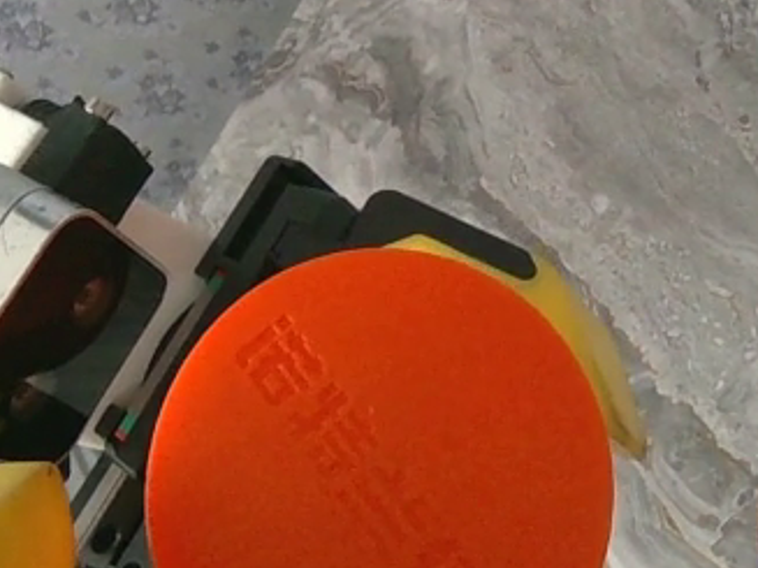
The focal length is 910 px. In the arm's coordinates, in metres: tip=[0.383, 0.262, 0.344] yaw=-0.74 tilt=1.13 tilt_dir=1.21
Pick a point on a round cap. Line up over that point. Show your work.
Round cap: at (381, 485)
Where the gripper would land: (416, 499)
Offset right in the picture ≈ 0.000 m
Offset up in the picture ≈ 0.000 m
Picture right, in the arm's axes = (cos(yaw), sin(yaw)) = (cos(-0.74), sin(-0.74)) = (0.738, -0.674)
Picture up, in the arm's axes = (-sin(yaw), cos(yaw)) = (0.674, 0.738)
Move = offset right · picture right + offset up · picture up = 0.000 · (0.738, -0.674) + 0.000 · (0.674, 0.738) = (0.000, 0.000) m
Goal = tip + move = (0.383, 0.262) + (0.000, 0.000) = (0.383, 0.262) m
Distance to move = √(0.000² + 0.000²) = 0.000 m
Lined up to begin with (within 0.02 m)? 0.000 < 0.02, so yes
